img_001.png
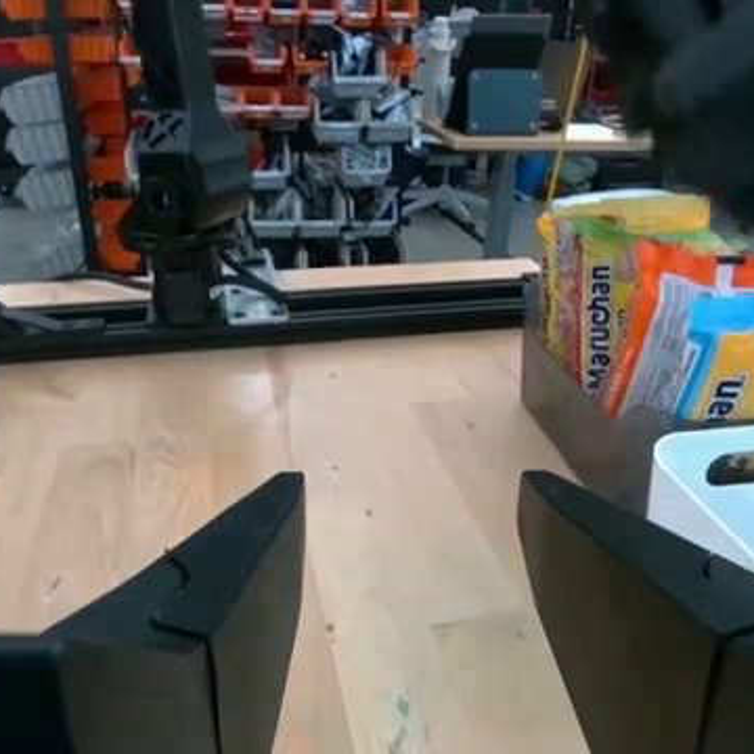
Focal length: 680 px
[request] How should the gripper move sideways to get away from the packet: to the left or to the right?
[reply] Left
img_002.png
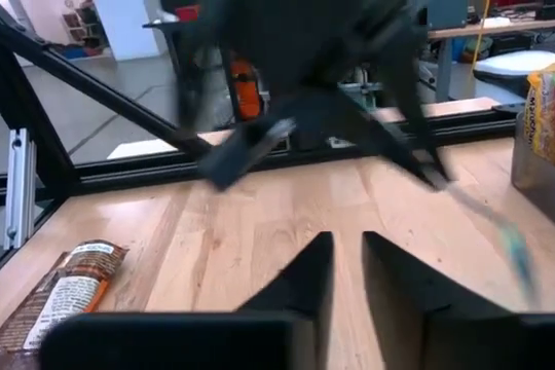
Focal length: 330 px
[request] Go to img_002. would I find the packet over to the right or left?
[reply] Left
